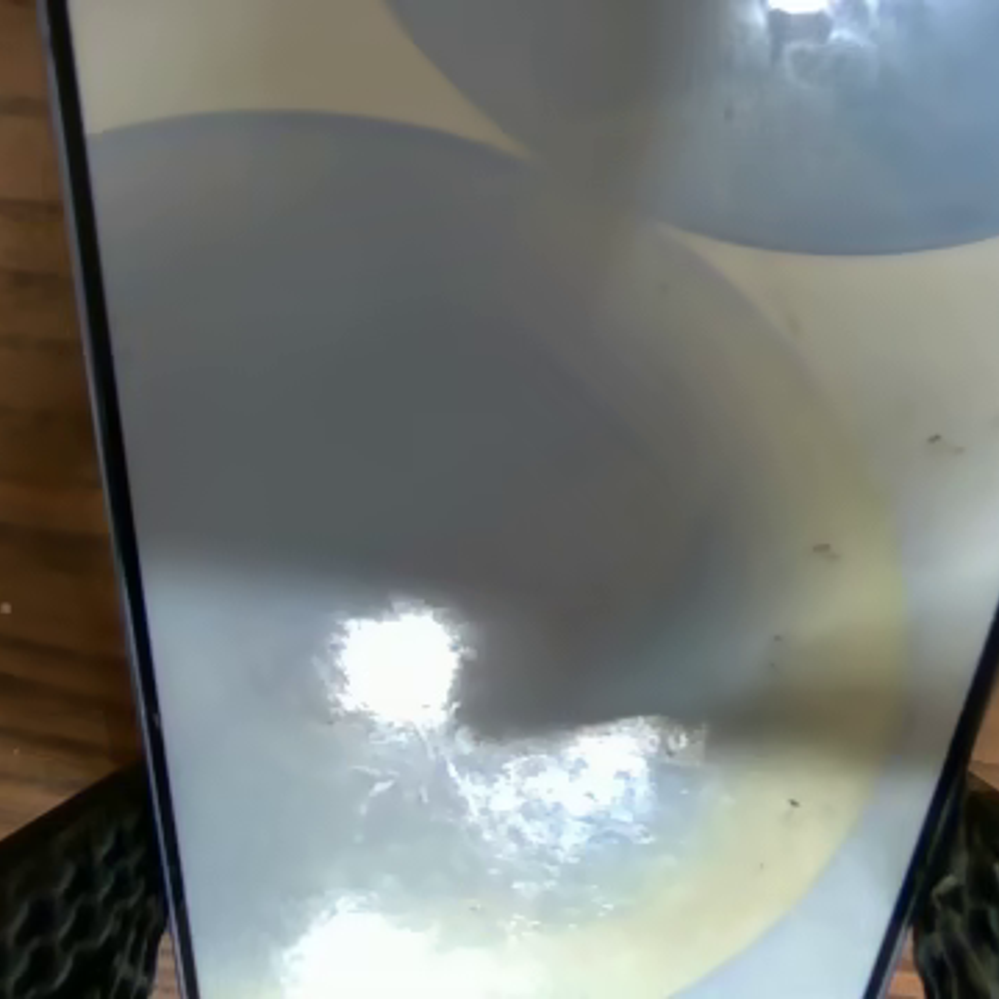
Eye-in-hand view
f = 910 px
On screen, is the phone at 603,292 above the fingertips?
yes
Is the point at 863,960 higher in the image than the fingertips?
no
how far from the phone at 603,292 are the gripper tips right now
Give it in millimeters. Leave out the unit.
59
